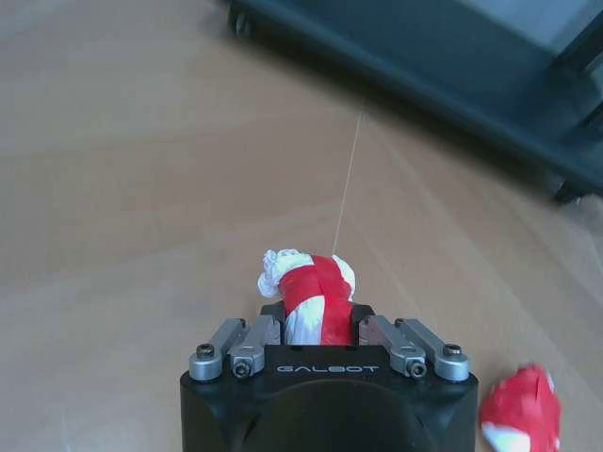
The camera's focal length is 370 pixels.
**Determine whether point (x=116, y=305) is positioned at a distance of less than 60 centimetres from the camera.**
yes

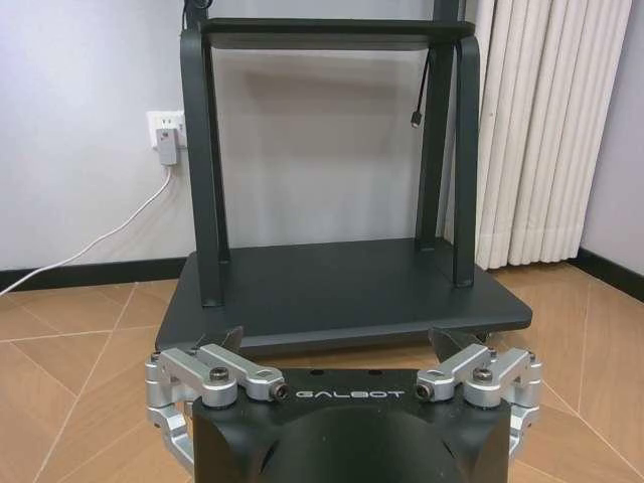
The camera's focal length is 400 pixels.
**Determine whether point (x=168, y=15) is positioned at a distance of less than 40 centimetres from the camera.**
no

